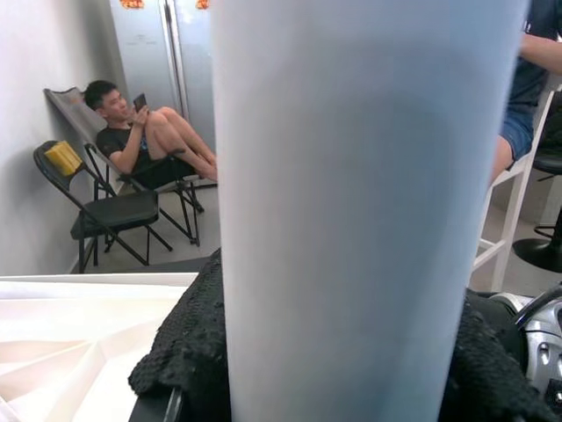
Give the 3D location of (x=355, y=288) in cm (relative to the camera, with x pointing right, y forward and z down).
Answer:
(1.1, 5.7, 1.2)

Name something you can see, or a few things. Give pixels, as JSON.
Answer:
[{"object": "seated person", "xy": [145, 141]}]

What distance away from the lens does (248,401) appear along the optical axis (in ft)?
0.200

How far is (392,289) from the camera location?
0.057m

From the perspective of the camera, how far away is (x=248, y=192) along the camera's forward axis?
58 mm

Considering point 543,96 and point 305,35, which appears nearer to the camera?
point 305,35

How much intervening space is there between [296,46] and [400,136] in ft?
0.063

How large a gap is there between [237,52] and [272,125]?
0.039 feet

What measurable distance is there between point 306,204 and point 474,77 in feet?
0.095

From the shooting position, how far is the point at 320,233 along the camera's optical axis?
5.5 cm

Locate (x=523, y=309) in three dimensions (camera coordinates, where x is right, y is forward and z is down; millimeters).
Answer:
(147, 217, 60)

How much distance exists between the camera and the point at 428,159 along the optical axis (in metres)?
0.051

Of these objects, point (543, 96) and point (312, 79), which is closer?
point (312, 79)

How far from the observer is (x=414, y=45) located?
0.047 m

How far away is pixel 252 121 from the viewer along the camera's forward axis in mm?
54

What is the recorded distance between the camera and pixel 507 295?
0.238m

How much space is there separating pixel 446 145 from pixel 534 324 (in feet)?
0.713
